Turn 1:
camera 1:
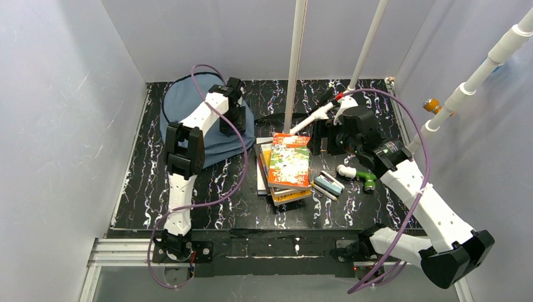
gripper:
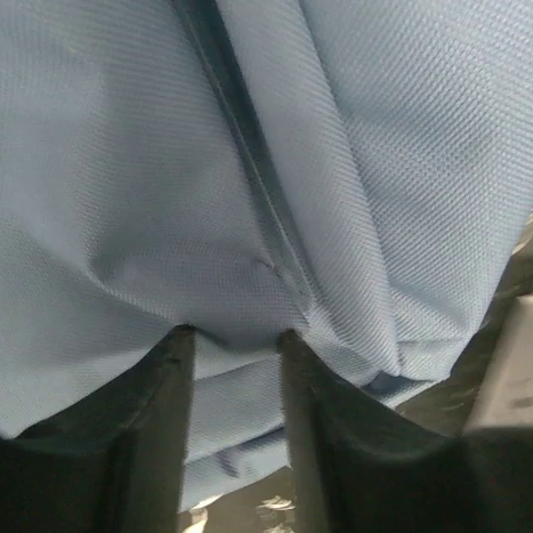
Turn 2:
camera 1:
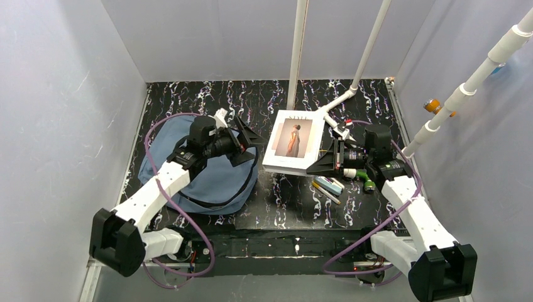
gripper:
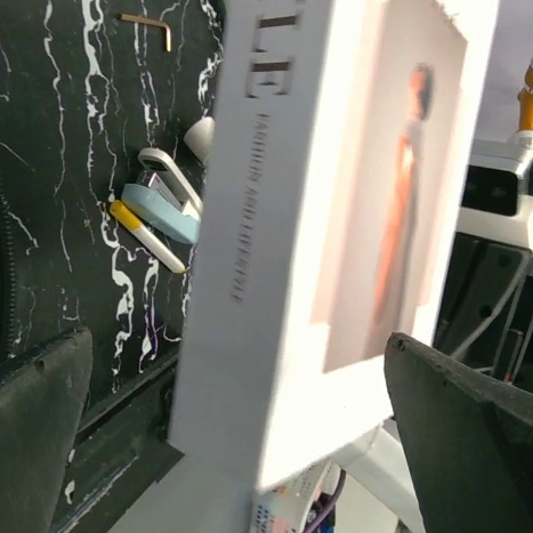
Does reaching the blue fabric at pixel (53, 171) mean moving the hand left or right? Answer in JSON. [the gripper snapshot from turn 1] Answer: {"answer": "left"}
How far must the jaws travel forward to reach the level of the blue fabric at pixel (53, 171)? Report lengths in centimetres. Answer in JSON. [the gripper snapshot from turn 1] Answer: {"answer_cm": 2.3}
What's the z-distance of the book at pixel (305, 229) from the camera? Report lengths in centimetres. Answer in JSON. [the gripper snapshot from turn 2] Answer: {"answer_cm": 15.0}
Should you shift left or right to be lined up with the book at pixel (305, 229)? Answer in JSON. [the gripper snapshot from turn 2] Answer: {"answer": "right"}
